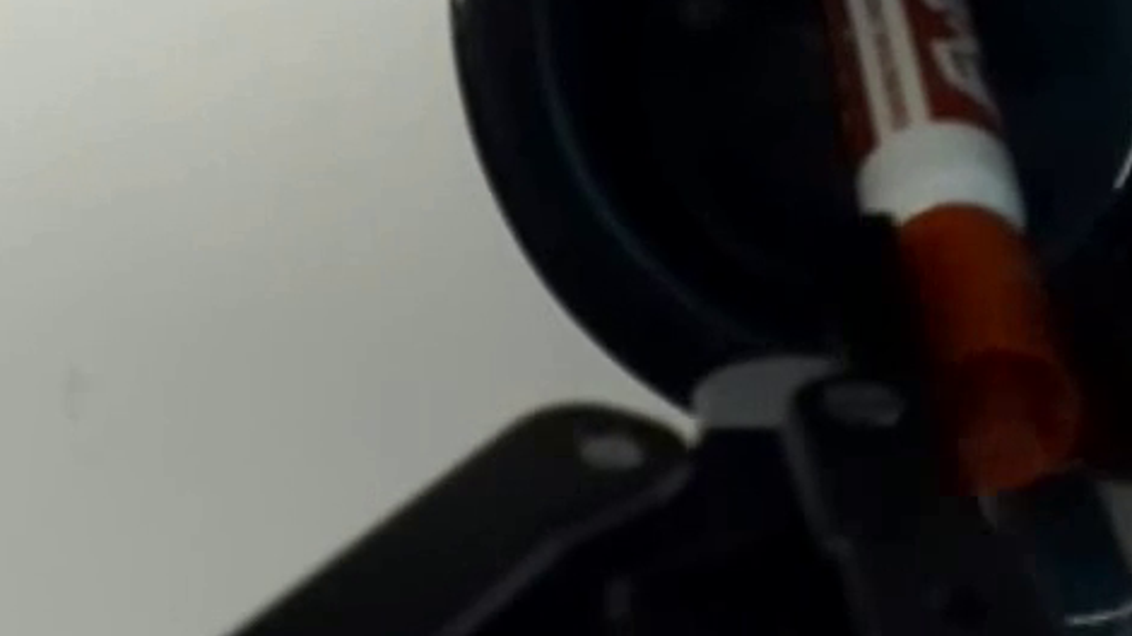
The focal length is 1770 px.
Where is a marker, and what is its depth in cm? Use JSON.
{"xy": [904, 34], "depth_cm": 19.5}
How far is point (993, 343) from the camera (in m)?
0.153
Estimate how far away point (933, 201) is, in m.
0.172
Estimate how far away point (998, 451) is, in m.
0.154
